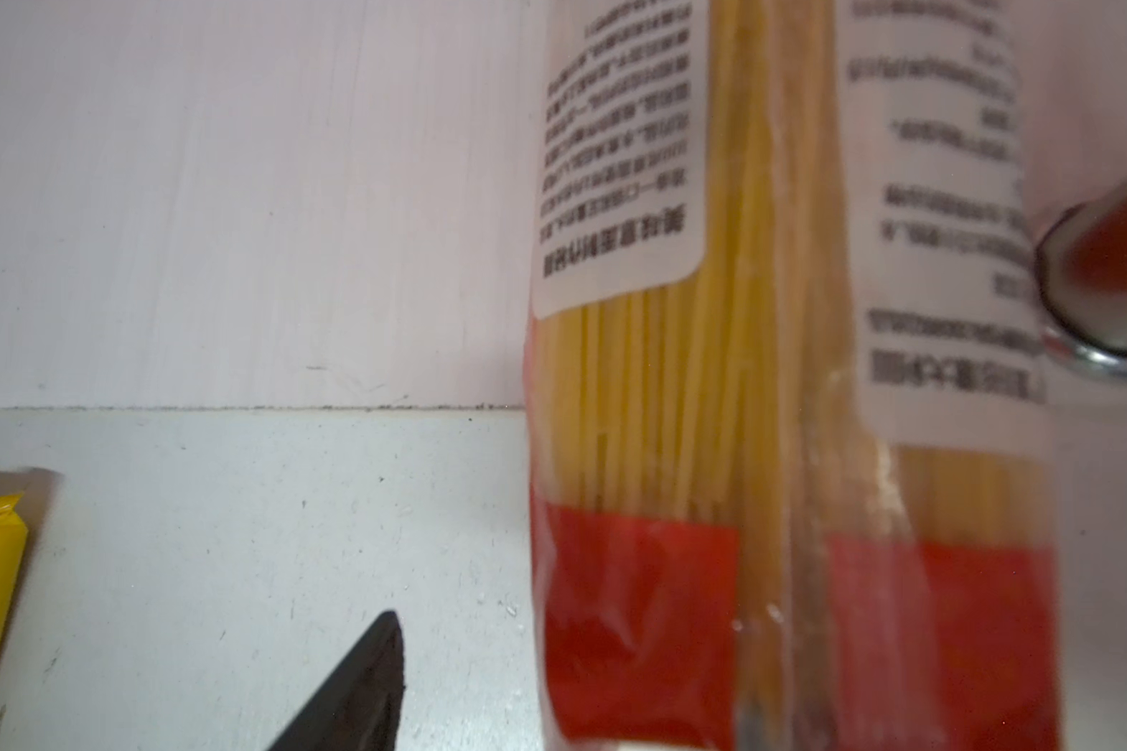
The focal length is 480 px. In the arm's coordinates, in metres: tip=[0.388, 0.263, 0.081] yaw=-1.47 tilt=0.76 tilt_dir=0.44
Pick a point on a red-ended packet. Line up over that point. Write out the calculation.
Red-ended packet: at (741, 381)
Where the gripper would land: (544, 633)
Gap right in the image ≈ 0.037 m
Gap up in the image ≈ 0.037 m
Image right, in the arm's axes = (cos(yaw), sin(yaw)) = (cos(-1.47), sin(-1.47)) = (0.101, -0.995)
Image up, in the arm's axes = (-sin(yaw), cos(yaw)) = (0.995, 0.101)
Move = gap right · image right + gap up · image up = 0.037 · (0.101, -0.995) + 0.037 · (0.995, 0.101) = (0.041, -0.033) m
New position = tip + move = (0.388, 0.263) + (0.041, -0.033) = (0.429, 0.230) m
Length of the move = √(0.041² + (-0.033)²) = 0.053 m
Already lined up (within 0.02 m)? 0.053 ≥ 0.02, so no
